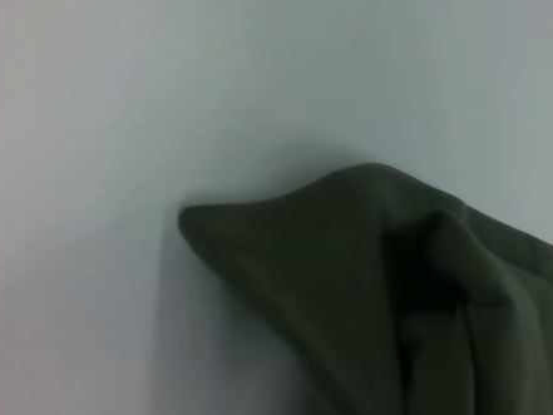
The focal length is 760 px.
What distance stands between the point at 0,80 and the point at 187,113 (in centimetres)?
6.4

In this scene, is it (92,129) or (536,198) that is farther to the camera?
(536,198)

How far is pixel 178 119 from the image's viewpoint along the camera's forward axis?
0.861 ft

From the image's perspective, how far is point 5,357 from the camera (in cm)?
21.8

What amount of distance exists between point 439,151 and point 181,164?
0.425ft

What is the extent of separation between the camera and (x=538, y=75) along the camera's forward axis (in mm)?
388

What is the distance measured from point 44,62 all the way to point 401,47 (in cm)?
16.1

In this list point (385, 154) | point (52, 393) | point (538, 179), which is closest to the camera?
point (52, 393)

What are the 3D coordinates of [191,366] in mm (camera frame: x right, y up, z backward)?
(-28, -52, -252)

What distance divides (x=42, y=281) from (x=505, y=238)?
21.2 centimetres

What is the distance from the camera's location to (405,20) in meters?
0.336

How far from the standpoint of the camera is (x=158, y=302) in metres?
0.248

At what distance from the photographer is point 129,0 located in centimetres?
25.7

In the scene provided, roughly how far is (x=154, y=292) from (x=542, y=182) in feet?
0.710

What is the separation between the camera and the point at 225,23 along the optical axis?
0.919 ft

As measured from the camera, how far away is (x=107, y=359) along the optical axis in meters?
0.235

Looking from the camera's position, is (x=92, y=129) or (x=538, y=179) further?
(x=538, y=179)

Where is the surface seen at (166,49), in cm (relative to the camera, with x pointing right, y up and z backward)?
(-3.8, 5.5, -26.3)

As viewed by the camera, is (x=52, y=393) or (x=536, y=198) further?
(x=536, y=198)

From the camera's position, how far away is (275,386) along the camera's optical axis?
0.270m

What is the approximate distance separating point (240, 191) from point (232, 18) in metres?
0.066

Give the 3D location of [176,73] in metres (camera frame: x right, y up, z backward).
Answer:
(-0.035, 0.047, -0.264)

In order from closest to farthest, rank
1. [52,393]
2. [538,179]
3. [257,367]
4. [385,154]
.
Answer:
[52,393] < [257,367] < [385,154] < [538,179]
